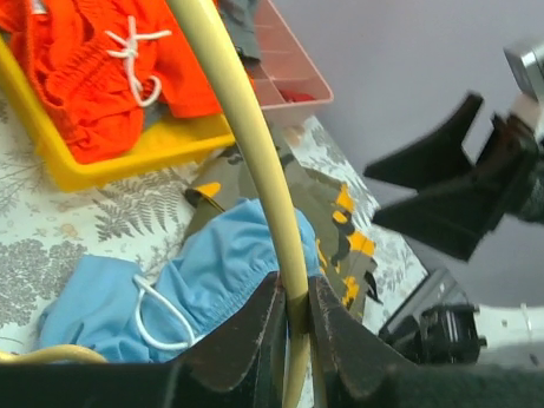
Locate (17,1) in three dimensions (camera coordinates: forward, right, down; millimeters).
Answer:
(552, -290, -230)

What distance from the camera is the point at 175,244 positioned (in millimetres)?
569

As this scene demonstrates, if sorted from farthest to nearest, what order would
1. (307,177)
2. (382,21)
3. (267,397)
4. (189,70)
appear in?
(382,21) > (307,177) > (189,70) > (267,397)

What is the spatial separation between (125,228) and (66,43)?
8.80 inches

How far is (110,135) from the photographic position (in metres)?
0.554

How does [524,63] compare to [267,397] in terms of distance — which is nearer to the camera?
[267,397]

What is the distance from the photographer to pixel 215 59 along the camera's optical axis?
89 mm

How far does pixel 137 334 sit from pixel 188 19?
0.420m

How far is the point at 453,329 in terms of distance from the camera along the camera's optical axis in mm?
574

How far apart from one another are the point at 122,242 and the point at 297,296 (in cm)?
44.2

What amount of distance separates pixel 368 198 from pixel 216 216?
41.0 centimetres

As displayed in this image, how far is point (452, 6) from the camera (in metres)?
0.753

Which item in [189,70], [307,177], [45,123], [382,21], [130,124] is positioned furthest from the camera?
[382,21]

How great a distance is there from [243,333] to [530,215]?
0.339 metres

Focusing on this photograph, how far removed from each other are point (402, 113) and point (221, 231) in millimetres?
492

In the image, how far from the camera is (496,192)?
0.322 m

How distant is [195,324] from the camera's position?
48.4 centimetres

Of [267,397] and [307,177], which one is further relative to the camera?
[307,177]

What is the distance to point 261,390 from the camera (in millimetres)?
77

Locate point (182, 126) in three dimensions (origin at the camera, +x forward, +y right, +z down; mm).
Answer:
(676, -127, -110)

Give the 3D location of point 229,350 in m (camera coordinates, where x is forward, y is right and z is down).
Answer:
(0.082, -0.008, 0.026)

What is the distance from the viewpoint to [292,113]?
76.3cm

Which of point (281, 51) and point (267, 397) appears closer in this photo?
point (267, 397)
